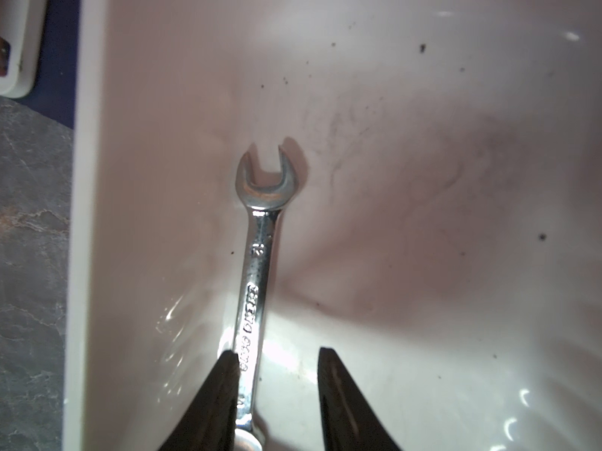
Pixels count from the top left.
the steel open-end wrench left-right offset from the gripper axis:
Left: 0.2 inches.
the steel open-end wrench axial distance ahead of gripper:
1.6 inches.
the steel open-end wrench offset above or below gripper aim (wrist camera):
Up: 1.8 inches.
